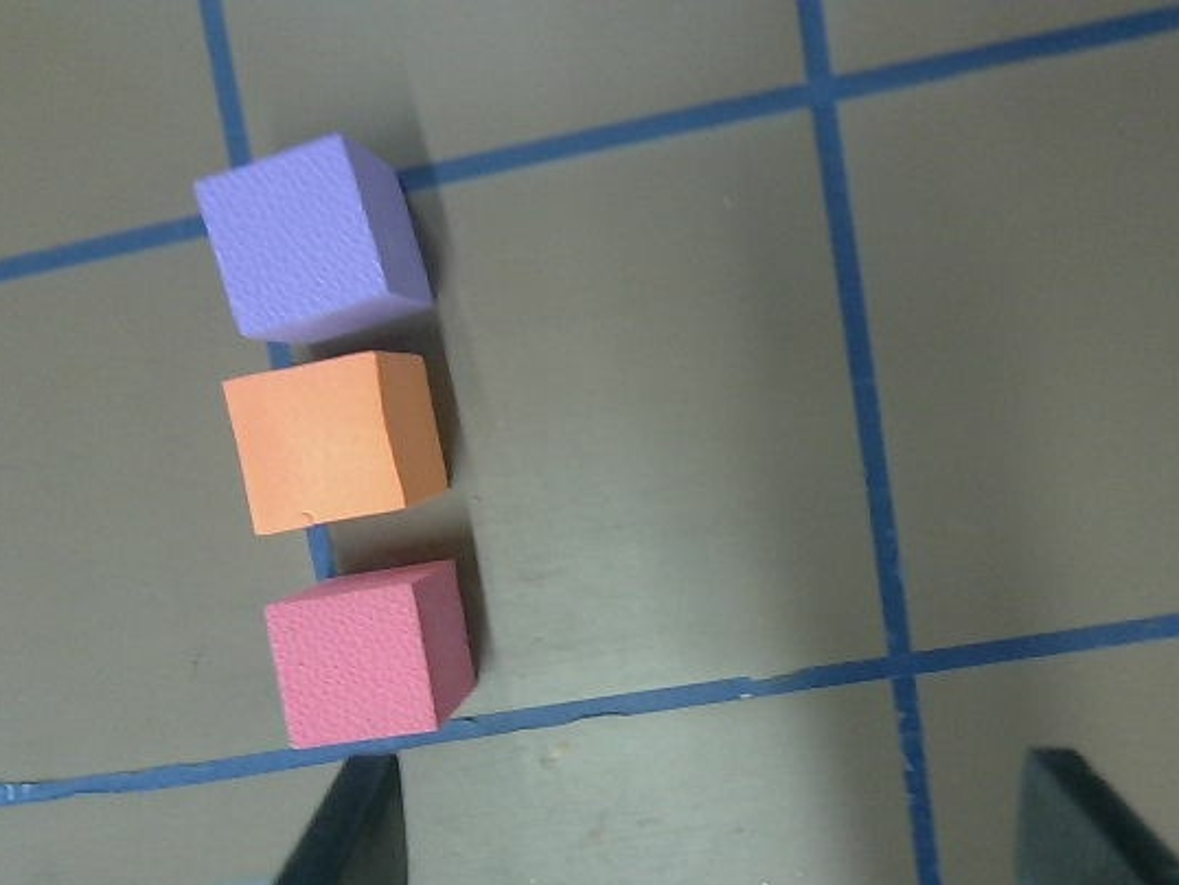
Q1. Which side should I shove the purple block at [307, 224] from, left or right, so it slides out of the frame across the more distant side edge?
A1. left

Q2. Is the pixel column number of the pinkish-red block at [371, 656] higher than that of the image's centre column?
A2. no

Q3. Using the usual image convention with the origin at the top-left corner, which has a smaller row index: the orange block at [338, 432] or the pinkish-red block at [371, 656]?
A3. the orange block

